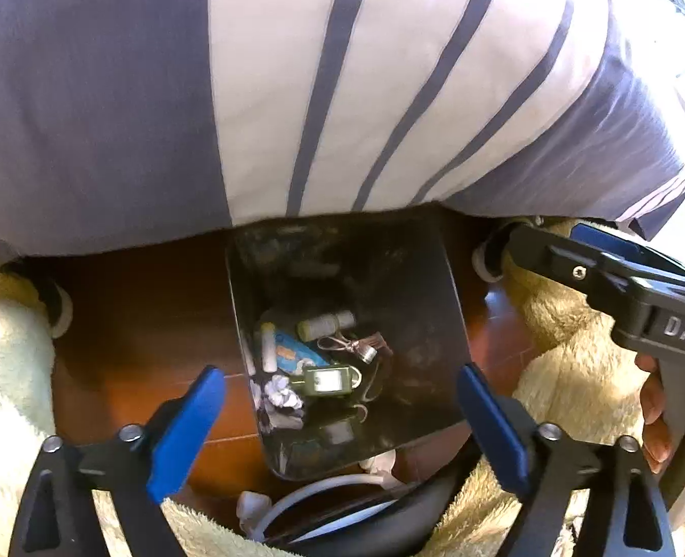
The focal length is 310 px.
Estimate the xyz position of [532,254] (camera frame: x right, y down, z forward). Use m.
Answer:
(0.082, -0.011, 0.117)

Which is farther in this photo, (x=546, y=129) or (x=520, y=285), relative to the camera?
(x=520, y=285)

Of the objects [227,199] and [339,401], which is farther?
[339,401]

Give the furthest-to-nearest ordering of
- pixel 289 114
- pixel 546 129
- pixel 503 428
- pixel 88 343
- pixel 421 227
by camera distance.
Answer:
pixel 88 343
pixel 421 227
pixel 546 129
pixel 289 114
pixel 503 428

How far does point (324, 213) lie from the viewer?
0.829ft

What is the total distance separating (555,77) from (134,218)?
273mm

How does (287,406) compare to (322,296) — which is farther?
(322,296)

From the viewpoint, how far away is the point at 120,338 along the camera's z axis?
0.370m

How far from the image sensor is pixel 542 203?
0.965 feet

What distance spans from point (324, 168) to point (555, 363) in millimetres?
291

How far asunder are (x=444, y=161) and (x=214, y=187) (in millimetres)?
154

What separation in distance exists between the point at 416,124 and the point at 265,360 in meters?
0.350

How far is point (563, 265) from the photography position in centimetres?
10.3

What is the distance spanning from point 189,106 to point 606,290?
0.585ft

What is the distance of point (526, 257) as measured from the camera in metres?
0.119

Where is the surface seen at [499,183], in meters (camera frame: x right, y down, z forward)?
(0.137, -0.083, 0.242)

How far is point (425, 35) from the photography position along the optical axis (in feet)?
0.320

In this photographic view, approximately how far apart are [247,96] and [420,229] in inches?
9.07

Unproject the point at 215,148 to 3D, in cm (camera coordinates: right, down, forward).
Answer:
(-6.4, -6.5, 13.9)

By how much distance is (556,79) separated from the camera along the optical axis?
0.385 ft

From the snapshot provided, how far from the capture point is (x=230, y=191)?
0.184m

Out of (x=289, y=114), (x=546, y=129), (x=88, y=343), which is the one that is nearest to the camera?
(x=289, y=114)

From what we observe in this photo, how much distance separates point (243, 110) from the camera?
0.121 metres
